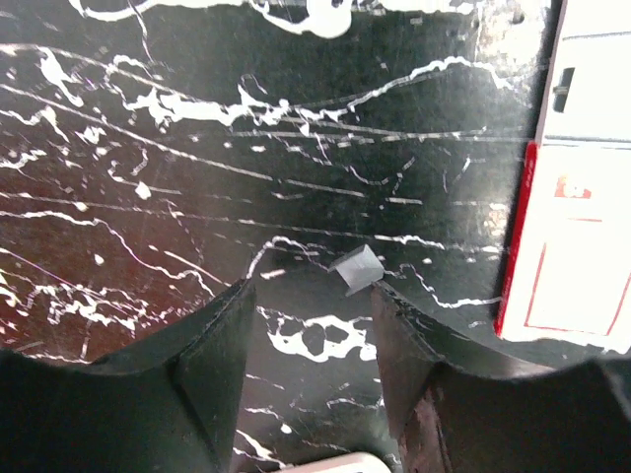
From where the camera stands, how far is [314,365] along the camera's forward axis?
17.6 cm

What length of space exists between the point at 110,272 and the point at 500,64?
0.600ft

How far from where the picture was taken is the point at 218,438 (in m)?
0.098

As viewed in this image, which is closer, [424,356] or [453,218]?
[424,356]

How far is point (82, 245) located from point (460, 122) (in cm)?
17.4

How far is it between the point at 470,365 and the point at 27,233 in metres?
0.210

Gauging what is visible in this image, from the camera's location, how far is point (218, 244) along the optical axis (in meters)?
0.163

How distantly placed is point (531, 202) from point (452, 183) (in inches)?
0.99

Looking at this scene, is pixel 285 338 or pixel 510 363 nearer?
pixel 510 363

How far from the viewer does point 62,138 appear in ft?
0.529

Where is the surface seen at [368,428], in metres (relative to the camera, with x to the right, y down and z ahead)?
(0.025, 0.090, 0.183)

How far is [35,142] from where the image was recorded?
0.165m

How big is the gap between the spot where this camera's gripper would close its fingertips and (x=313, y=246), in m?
0.017

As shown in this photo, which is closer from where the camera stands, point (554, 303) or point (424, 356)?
point (424, 356)

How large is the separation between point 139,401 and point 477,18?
12.5cm

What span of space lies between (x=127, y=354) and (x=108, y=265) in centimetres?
12.3

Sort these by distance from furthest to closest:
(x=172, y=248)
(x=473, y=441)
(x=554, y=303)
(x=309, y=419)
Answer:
(x=309, y=419)
(x=172, y=248)
(x=554, y=303)
(x=473, y=441)

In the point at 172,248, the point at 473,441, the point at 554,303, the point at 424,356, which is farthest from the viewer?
the point at 172,248

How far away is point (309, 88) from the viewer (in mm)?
128

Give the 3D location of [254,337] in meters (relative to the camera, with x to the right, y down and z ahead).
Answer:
(-0.029, 0.045, 0.178)

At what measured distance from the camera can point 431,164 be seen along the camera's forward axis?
128 millimetres

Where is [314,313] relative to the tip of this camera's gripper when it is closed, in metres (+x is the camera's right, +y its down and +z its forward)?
(0.001, 0.012, 0.015)

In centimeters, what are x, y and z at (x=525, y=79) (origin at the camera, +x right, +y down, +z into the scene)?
(6.1, -4.7, 11.2)

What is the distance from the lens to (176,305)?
182mm

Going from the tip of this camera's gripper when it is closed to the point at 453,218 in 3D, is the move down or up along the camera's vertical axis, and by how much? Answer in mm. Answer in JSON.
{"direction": "up", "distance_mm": 27}

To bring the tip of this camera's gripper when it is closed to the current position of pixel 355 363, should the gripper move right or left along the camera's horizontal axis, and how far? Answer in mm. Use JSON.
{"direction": "right", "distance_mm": 19}

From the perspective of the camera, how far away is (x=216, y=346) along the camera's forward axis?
0.309 ft
